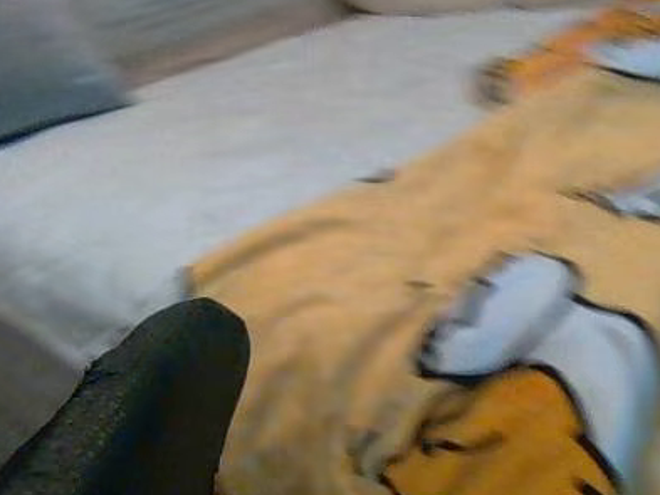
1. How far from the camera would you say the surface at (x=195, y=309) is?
4 inches.
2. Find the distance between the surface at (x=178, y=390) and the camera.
3 inches.
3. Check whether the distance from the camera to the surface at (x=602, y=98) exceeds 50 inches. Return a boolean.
False
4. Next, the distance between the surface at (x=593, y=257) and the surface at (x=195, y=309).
14 inches.
